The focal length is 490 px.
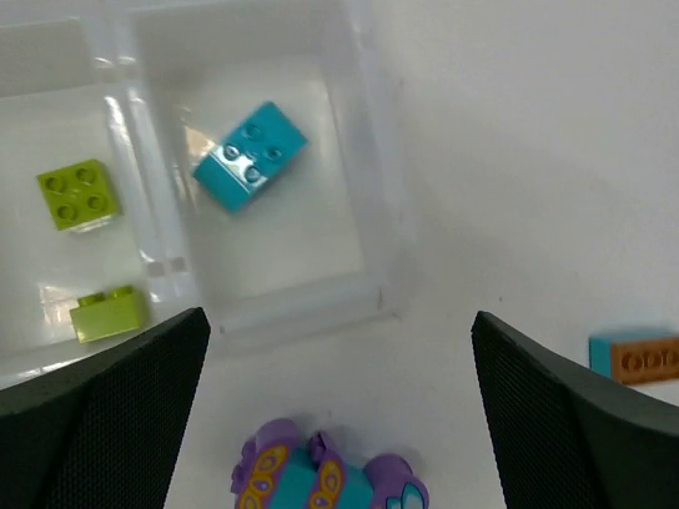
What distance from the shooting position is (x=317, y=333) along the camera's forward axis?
0.319 meters

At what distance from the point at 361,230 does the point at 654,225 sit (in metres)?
0.233

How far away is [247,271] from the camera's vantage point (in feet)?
1.010

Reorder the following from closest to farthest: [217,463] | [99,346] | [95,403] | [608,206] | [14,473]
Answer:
1. [14,473]
2. [95,403]
3. [99,346]
4. [217,463]
5. [608,206]

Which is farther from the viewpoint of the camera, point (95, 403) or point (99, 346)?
point (99, 346)

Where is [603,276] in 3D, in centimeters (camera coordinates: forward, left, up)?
(35.7, -19.8, -1.6)

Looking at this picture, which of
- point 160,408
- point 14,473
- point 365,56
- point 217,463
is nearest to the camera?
point 14,473

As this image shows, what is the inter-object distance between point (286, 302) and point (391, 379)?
0.333 ft

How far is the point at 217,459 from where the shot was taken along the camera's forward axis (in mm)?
307

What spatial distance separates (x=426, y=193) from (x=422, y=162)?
21 millimetres

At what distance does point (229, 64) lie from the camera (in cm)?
28.5

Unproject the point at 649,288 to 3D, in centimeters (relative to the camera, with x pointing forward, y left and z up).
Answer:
(36.5, -23.9, -2.6)

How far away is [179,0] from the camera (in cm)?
22.9

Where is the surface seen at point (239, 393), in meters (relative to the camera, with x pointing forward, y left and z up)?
(0.310, 0.063, -0.088)

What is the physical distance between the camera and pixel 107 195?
0.901 ft

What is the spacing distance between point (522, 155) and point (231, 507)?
30.8 centimetres

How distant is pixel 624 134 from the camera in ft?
1.182

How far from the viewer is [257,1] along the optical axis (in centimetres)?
23.7

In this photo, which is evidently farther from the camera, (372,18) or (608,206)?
(608,206)

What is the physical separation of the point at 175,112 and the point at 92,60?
80 mm

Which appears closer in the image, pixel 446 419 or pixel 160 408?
pixel 160 408

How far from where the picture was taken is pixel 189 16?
0.234m

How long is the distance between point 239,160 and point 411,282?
0.457ft
